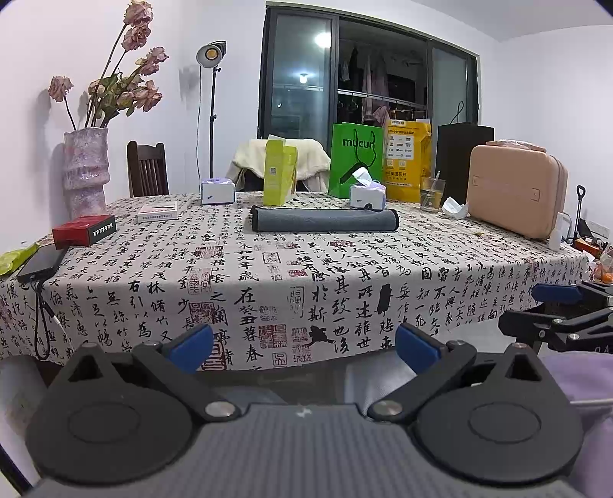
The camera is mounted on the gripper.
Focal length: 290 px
The z-distance from the camera to the green bag at pixel (356, 159) is 0.957 m.
The z-distance from the camera to the grey towel at pixel (324, 223) is 0.538 m.
The z-distance from the camera to the calligraphy cloth at pixel (267, 276) is 0.341 m.
The z-distance from the camera to the pink case at pixel (517, 191) is 0.602 m.
The z-distance from the camera to the spot at (248, 23) is 1.797 m.
The z-distance from the camera to the yellow-green box at pixel (279, 177) is 0.760 m.
From the viewpoint of this photo, the spot at (445, 222) is 0.704 m away.
